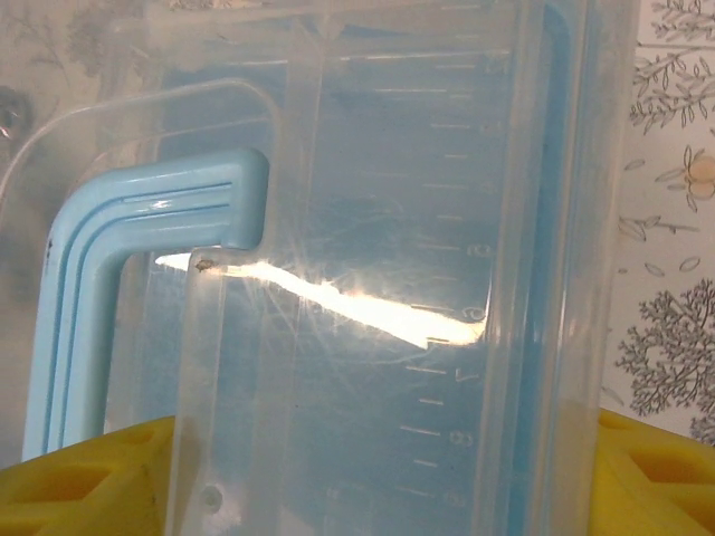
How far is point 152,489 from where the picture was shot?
62 mm

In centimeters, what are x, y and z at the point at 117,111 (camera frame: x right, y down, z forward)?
(-15.0, -9.7, 26.7)

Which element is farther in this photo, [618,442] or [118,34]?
[118,34]

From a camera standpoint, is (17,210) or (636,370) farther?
(17,210)

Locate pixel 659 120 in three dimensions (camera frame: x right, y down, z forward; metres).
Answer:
(0.122, -0.060, 0.176)

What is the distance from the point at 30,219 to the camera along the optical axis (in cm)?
28.7

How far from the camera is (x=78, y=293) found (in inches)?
3.76

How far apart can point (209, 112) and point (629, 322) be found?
9.23 inches

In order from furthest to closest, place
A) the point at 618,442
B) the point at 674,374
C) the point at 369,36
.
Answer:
1. the point at 369,36
2. the point at 674,374
3. the point at 618,442

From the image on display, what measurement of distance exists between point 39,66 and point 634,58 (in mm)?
353

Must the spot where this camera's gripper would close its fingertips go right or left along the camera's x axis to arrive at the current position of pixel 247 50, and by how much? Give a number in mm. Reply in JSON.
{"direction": "left", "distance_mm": 64}

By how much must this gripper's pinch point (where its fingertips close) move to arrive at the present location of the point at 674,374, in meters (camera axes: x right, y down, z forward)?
(0.123, 0.007, 0.077)

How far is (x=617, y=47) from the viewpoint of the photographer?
7.13 inches

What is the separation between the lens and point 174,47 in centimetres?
25.5

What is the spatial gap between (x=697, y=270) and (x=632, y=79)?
0.082 m

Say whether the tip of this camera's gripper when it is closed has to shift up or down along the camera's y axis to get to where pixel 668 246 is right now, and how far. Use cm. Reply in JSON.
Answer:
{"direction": "up", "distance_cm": 4.4}

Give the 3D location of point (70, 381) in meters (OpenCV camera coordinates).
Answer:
(-0.063, 0.025, 0.094)

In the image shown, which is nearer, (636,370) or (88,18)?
(636,370)

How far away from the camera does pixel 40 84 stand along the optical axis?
29.1 centimetres

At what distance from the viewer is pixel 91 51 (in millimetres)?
277

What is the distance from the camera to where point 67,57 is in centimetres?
28.4

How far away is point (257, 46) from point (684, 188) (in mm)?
217

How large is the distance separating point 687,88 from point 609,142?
0.033 metres

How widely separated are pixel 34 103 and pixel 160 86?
0.108 metres

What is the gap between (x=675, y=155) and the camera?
0.569 feet

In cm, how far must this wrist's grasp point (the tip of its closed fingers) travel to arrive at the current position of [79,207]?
7.9

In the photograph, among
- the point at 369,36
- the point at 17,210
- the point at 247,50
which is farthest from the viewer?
the point at 17,210
